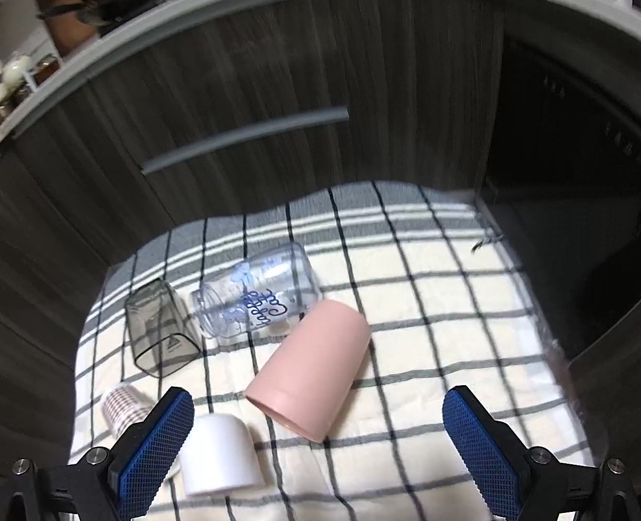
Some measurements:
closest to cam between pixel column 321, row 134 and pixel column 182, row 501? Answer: Closer: pixel column 182, row 501
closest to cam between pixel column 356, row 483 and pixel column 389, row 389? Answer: Closer: pixel column 356, row 483
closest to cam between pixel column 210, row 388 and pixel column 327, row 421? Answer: Closer: pixel column 327, row 421
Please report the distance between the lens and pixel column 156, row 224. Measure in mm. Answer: Approximately 934 mm.
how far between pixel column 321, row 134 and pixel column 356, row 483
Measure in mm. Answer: Close to 769 mm.
